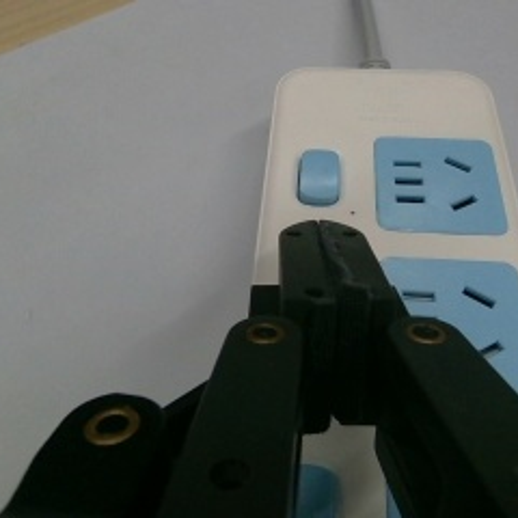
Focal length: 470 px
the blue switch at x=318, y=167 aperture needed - 1 centimeter
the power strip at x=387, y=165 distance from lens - 13 centimeters
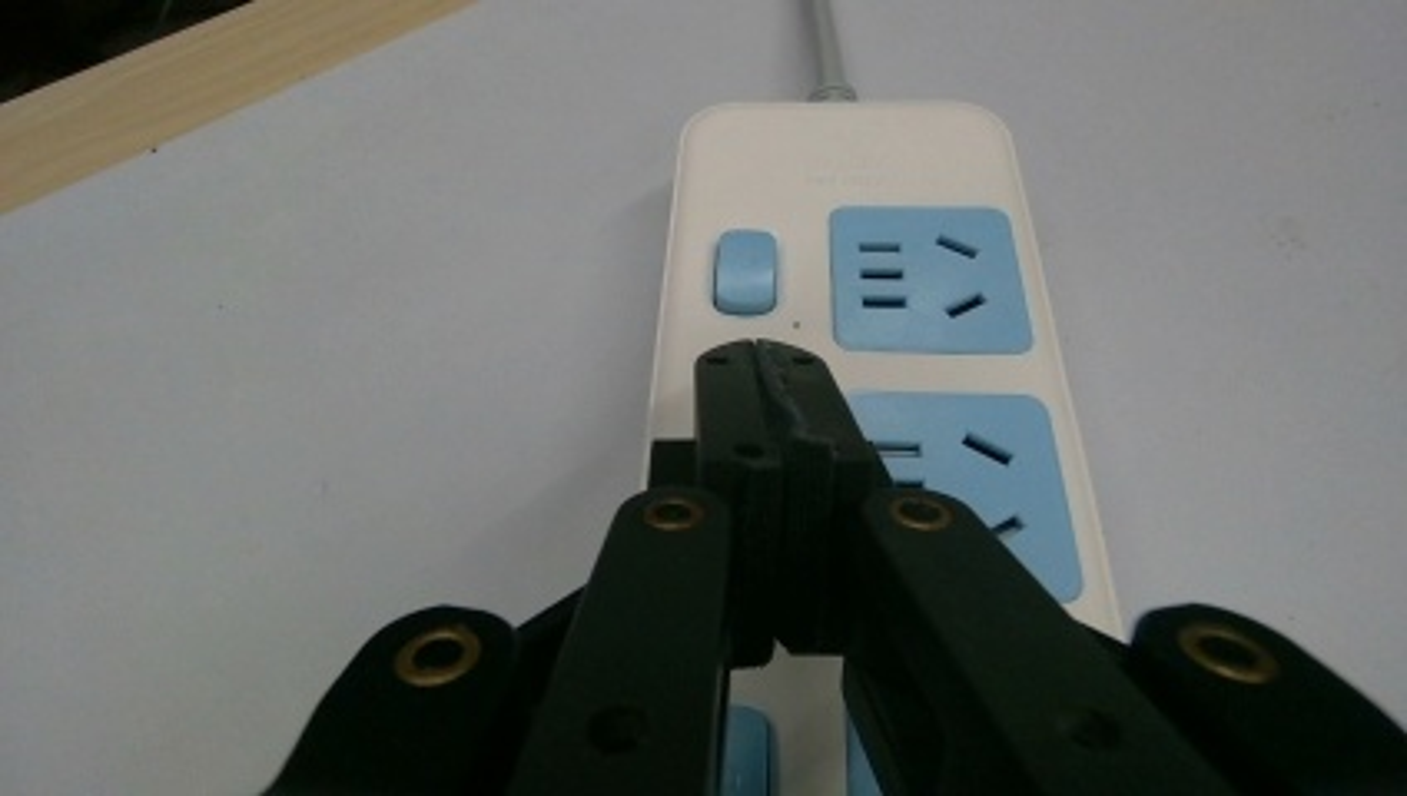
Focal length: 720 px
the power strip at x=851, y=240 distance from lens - 14 centimeters
